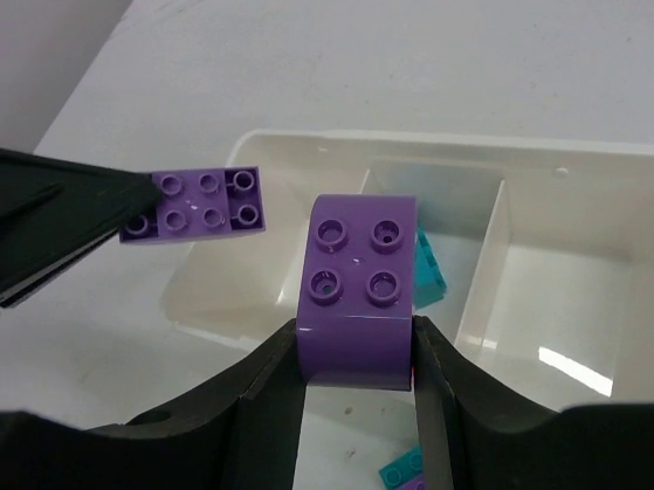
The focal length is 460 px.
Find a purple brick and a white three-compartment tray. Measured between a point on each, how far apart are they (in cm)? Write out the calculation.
Purple brick: at (355, 310), depth ≈ 12.4 cm
White three-compartment tray: at (559, 240), depth ≈ 29.7 cm
Offset in the image plane ≈ 12.7 cm
Depth offset = 29.7 - 12.4 = 17.3 cm
Total distance = sqrt(offset in the image plane^2 + depth offset^2) = sqrt(12.7^2 + 17.3^2) = 21.5 cm
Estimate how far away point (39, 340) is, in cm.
43.5
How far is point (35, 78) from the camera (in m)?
0.631
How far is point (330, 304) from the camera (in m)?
0.126
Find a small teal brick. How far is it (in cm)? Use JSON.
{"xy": [396, 474], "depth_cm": 25.4}
